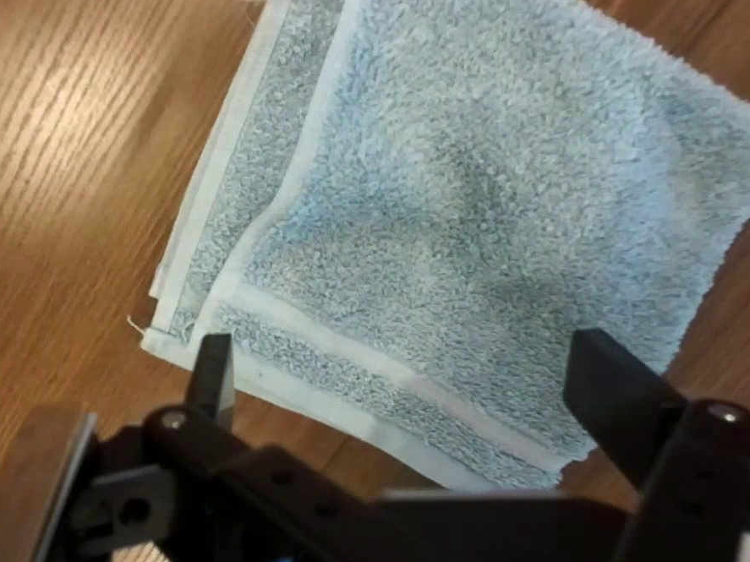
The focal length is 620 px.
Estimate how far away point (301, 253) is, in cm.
23.7
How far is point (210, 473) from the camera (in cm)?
9.7
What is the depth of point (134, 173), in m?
0.24
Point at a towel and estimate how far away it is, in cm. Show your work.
Pixel: (527, 175)
Endpoints: (223, 111), (689, 321)
Apparent size = sqrt((689 - 223)^2 + (321 - 111)^2) = 511 px
Physical size: about 19.0 cm
Distance = focal length * physical size / apparent size = 620 * 19.0 / 511 = 23.1 cm
